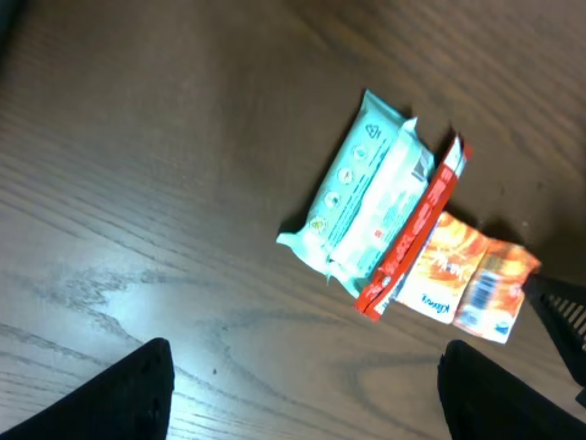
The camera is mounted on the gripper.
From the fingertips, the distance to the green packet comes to 19.5 cm.
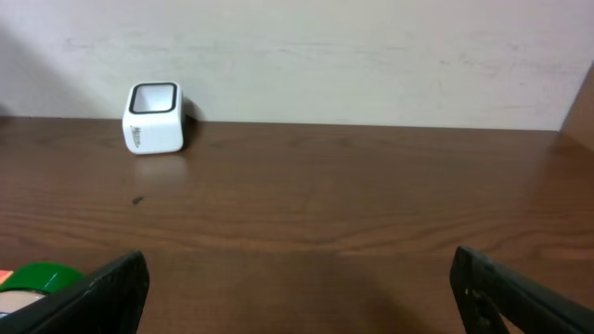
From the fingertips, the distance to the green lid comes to 21.4 cm.
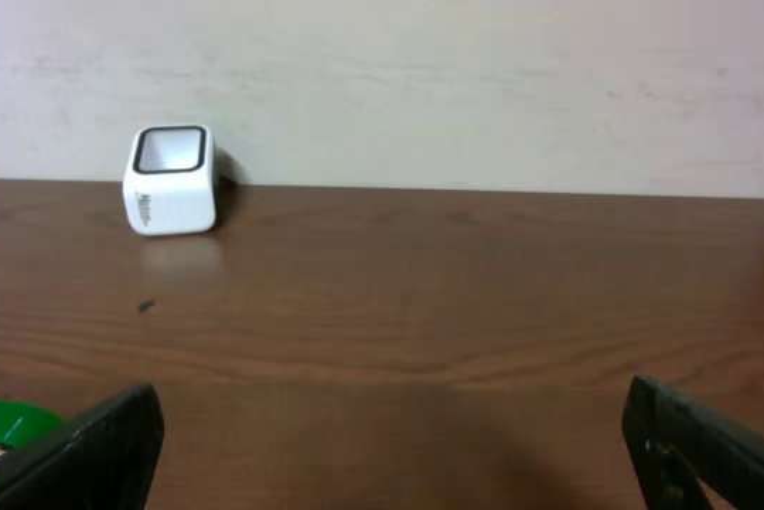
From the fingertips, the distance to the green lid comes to 21.5 cm.
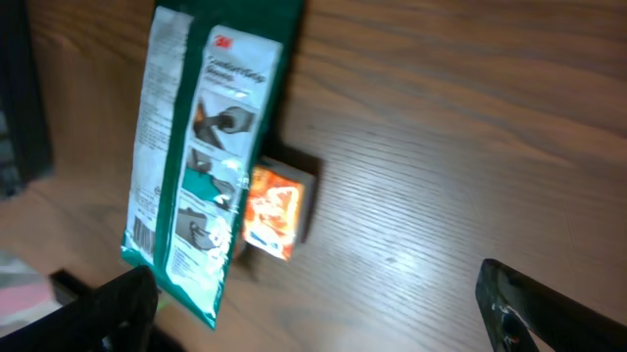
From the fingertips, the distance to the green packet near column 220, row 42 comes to 20.2 cm.
